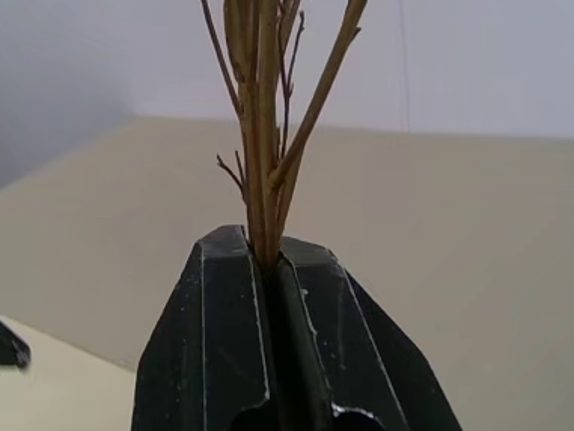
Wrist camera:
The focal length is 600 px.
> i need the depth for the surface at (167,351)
6.7 centimeters
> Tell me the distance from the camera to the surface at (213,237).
8.5 centimeters
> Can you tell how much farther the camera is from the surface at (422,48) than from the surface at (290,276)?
47.8 centimeters
